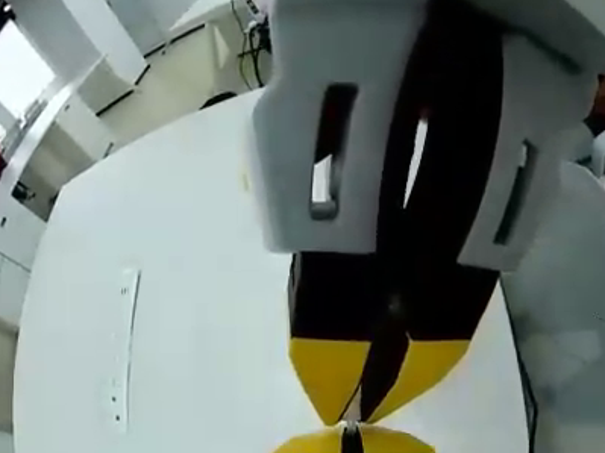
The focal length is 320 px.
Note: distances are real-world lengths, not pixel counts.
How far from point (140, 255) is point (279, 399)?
39.8 centimetres

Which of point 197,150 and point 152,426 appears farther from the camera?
point 197,150

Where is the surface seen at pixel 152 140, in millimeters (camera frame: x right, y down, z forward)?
(-420, -250, 809)

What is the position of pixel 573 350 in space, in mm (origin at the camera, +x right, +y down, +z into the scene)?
(305, 130, 248)

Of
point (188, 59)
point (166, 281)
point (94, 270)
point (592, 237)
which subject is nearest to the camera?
point (592, 237)

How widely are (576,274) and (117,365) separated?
0.689 meters

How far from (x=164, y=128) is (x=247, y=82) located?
175.1 cm

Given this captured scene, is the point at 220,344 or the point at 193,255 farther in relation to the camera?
the point at 193,255

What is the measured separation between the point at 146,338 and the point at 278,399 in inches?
10.31

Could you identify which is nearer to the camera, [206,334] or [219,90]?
[206,334]

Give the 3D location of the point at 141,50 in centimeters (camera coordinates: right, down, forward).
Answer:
(-251.5, -275.2, 395.4)

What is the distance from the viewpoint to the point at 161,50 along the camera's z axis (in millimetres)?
4102

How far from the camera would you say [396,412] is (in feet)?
0.985

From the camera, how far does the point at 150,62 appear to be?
154.97 inches

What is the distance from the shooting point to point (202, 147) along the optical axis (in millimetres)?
682

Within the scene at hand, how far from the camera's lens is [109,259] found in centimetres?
60.9

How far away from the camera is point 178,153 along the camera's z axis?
2.327 ft

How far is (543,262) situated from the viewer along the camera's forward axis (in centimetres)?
29.3

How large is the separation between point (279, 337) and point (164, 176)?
0.478 meters

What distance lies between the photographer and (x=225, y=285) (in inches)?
18.34

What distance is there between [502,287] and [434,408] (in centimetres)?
17.2

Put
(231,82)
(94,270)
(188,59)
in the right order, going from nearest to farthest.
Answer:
(94,270)
(231,82)
(188,59)

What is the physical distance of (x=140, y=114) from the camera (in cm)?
287.8
